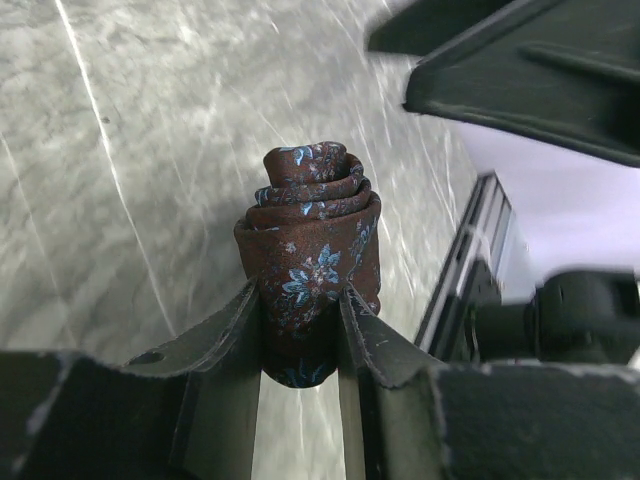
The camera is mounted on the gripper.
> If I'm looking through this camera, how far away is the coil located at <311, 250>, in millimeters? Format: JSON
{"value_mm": 120}
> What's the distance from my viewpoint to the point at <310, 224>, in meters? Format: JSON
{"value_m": 0.119}
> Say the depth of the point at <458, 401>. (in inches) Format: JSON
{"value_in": 1.2}
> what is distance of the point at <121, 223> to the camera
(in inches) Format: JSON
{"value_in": 7.4}
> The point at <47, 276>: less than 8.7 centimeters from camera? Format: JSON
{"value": false}
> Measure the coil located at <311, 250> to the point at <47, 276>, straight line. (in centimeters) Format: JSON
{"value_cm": 11.8}
